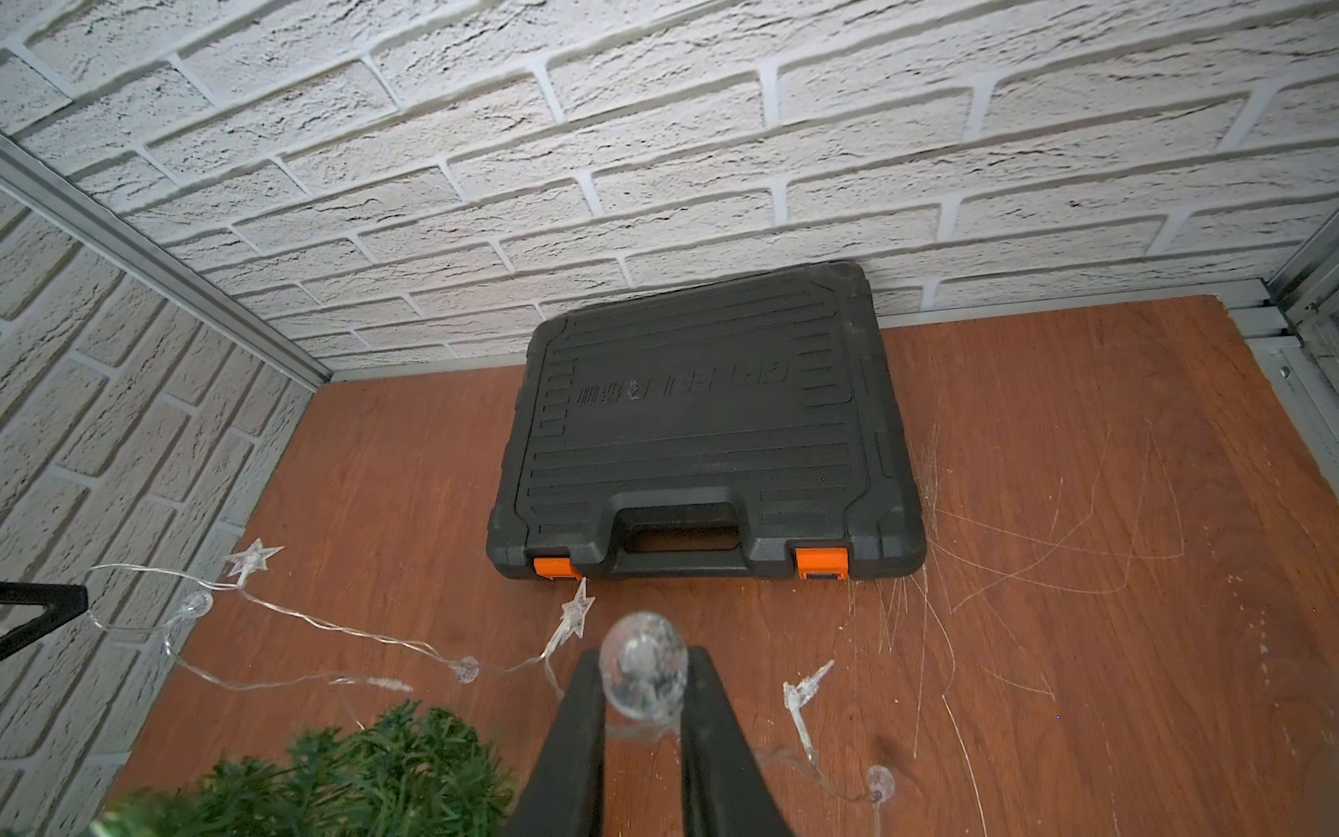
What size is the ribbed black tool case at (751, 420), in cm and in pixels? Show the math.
Real size ~ 35.2 cm
Edge pixels: (514, 422), (899, 419)
Size in pixels = sqrt((899 - 514)**2 + (422 - 419)**2) = 385 px
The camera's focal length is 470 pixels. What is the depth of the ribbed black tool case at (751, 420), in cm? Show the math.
Depth = focal length * real size / size in pixels = 470 * 35.2 / 385 = 43.0 cm
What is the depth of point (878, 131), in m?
0.344
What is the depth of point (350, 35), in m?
0.349
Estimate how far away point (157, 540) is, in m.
0.608
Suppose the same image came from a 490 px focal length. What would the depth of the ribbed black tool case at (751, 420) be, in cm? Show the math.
Depth = focal length * real size / size in pixels = 490 * 35.2 / 385 = 44.8 cm
